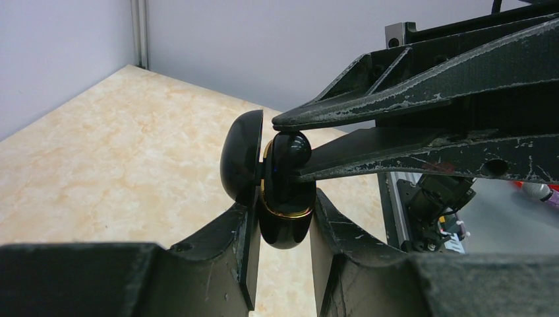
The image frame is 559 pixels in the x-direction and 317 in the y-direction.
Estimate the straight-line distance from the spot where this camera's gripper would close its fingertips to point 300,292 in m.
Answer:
0.325

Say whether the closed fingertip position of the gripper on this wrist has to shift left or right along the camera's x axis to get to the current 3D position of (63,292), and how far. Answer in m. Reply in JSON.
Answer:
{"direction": "left", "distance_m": 0.024}

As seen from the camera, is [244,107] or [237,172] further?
[244,107]

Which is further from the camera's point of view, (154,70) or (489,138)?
(154,70)

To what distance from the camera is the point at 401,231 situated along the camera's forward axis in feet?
1.845

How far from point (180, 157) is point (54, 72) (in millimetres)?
298

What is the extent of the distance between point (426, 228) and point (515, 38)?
1.809 ft

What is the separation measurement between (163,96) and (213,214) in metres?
0.379

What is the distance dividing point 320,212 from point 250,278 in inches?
1.35

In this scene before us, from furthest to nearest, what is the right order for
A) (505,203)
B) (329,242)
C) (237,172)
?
(505,203), (237,172), (329,242)

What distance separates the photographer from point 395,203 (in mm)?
618

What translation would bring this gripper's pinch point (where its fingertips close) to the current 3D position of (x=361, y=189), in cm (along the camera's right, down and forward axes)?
(17.2, 5.0, 48.2)

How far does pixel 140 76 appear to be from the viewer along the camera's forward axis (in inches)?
29.17

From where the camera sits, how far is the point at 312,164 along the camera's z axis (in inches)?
4.34

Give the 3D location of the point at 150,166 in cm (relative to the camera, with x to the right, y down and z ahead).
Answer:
(-24.7, 1.5, 52.5)

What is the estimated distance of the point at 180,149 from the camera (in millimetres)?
579

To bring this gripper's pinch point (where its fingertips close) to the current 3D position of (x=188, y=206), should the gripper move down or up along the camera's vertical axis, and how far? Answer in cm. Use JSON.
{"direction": "down", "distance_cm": 6.2}

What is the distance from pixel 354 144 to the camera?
0.123m

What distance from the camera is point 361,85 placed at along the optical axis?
0.473 feet

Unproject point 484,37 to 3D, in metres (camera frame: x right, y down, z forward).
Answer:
(0.083, -0.050, 0.116)

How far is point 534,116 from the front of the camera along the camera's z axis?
0.362 feet

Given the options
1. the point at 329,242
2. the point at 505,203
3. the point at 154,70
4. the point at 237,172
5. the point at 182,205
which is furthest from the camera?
the point at 154,70

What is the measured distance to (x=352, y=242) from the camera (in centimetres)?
8.0

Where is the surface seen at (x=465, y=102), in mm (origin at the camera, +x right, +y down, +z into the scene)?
(78, -24, 122)

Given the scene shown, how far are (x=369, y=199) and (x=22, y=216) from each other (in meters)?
0.595

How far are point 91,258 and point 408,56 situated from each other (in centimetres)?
14.4
